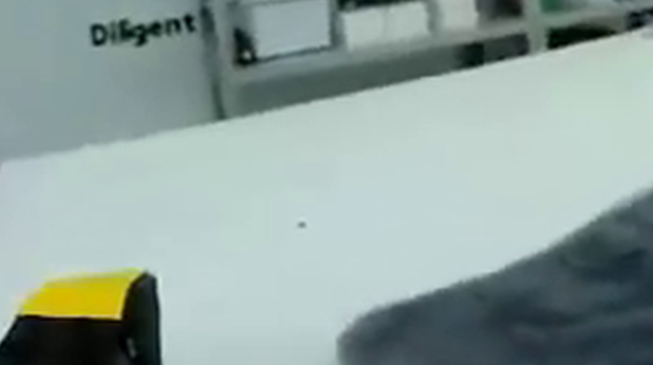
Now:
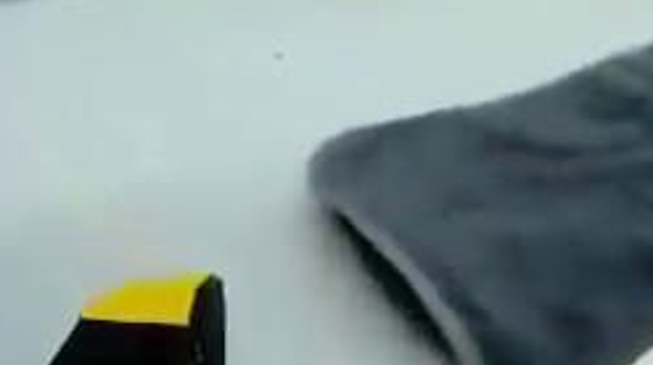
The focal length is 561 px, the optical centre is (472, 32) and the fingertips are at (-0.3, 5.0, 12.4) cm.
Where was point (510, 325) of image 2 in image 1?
out of view
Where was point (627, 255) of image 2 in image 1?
out of view
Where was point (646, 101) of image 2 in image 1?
[643, 256]
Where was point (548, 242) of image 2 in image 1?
out of view
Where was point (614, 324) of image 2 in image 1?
out of view
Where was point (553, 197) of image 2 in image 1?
out of view
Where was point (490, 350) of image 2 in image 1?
out of view
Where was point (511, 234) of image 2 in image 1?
out of view
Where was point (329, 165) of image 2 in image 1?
[357, 345]
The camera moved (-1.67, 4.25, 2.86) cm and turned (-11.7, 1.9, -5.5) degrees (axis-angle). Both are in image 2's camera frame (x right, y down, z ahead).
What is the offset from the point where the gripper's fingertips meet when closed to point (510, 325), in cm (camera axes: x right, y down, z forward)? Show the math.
In image 1: out of view, so can't triangulate
Depth by eye ≈ 16.7 cm
Right of the camera ≈ 1.3 cm
Down from the camera ≈ 9.7 cm
Offset = (right, down, depth) - fingertips = (1.3, 9.7, 16.7) - (-0.3, 5.0, 12.4) = (1.6, 4.7, 4.3) cm
Between the fingers? no
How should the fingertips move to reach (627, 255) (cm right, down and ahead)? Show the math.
In image 1: out of view, so can't triangulate
Depth by eye ≈ 20.3 cm
Right of the camera ≈ 6.1 cm
Down from the camera ≈ 8.8 cm
Offset = (right, down, depth) - fingertips = (6.1, 8.8, 20.3) - (-0.3, 5.0, 12.4) = (6.4, 3.8, 7.9) cm
Between the fingers? no
